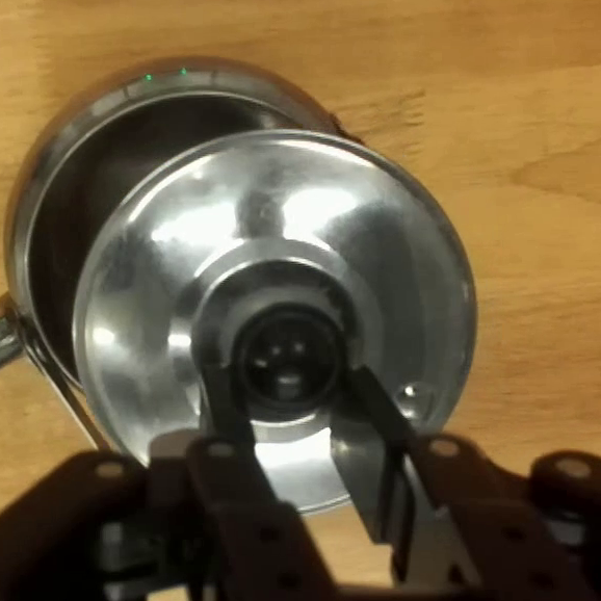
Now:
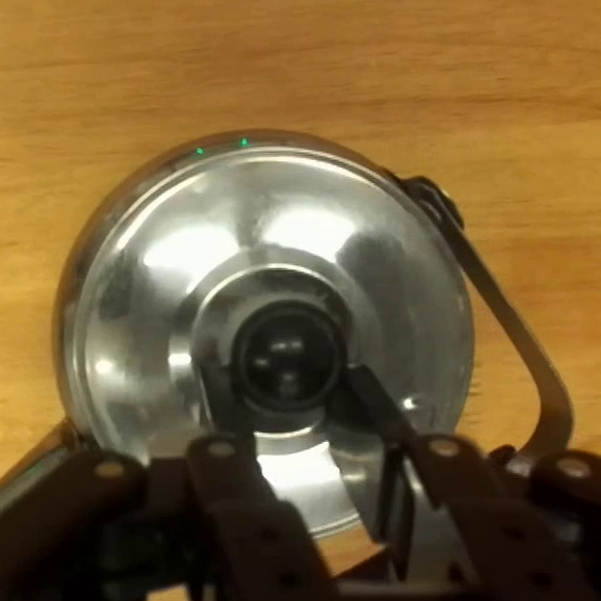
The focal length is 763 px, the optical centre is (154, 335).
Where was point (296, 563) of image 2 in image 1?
on the gripper
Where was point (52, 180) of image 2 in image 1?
out of view
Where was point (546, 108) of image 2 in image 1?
out of view
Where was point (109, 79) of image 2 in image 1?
out of view
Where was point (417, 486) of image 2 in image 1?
on the gripper
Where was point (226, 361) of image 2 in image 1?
moved
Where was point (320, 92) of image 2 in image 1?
out of view
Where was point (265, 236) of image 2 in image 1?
moved
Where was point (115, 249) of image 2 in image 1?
moved
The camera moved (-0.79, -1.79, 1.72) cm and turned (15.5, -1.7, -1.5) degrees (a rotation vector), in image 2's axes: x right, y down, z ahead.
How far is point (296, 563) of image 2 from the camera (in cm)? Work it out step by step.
Same point in image 1: it moves with the camera, so can't triangulate
Depth ~ 9.2 cm
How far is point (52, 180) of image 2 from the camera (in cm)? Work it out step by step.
Same point in image 1: out of view, so can't triangulate
Depth ~ 25.8 cm
